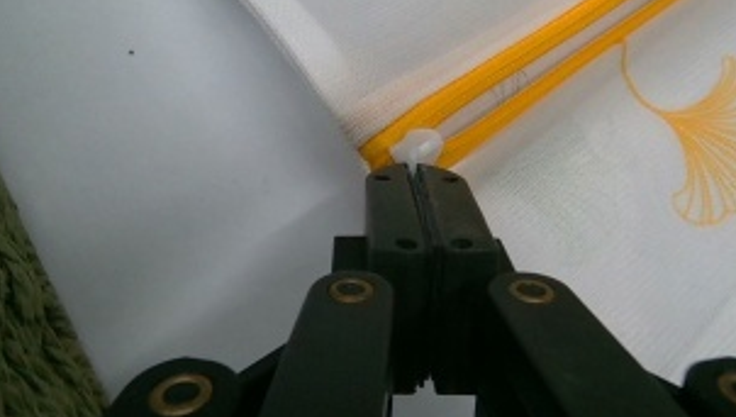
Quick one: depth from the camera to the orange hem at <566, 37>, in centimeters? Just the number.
14.5
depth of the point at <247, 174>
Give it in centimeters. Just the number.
12.7
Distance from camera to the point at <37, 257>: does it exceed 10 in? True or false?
False.
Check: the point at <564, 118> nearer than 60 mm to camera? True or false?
False.
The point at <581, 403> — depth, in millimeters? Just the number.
53
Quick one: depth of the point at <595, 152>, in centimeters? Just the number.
13.4
